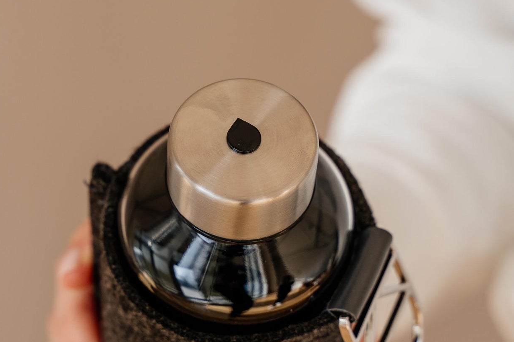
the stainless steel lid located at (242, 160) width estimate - 4.8 cm
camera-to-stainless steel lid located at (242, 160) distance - 36.2 cm
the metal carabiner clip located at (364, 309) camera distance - 39.7 cm
